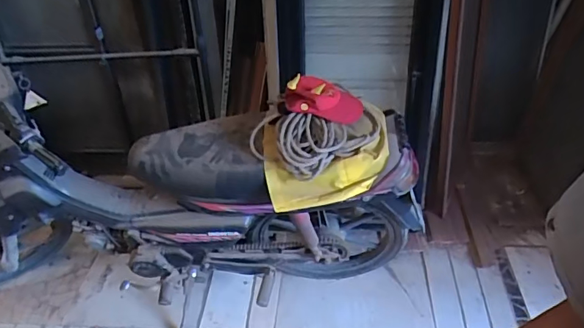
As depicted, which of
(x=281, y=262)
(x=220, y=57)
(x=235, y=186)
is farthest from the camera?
(x=220, y=57)

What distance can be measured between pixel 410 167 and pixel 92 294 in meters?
1.331

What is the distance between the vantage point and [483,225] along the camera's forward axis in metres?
2.072

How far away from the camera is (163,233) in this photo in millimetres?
1547

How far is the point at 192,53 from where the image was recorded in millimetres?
1816

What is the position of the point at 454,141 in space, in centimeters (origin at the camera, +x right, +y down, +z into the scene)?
(71.1, -9.7, 210.7)

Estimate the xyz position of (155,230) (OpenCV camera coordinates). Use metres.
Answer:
(-0.442, 0.215, 1.553)

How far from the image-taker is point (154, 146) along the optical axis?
137.7cm

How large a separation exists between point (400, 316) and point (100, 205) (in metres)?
1.094

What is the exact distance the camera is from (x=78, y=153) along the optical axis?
2406 mm

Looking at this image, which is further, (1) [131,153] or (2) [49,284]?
(2) [49,284]

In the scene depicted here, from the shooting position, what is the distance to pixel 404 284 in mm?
1799

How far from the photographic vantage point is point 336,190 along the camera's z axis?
1265mm

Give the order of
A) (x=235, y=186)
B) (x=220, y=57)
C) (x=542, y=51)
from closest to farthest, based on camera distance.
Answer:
(x=235, y=186), (x=220, y=57), (x=542, y=51)

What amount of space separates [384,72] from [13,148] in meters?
1.317

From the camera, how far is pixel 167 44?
2304 mm

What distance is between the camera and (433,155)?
1928mm

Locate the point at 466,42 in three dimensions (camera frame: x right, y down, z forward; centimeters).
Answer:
(67.6, -46.8, 186.2)

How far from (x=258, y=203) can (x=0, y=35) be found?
169.2cm

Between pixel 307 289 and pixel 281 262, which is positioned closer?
pixel 281 262

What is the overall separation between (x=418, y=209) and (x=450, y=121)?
2.252 feet

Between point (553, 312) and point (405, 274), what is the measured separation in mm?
1445

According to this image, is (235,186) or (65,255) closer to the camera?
(235,186)
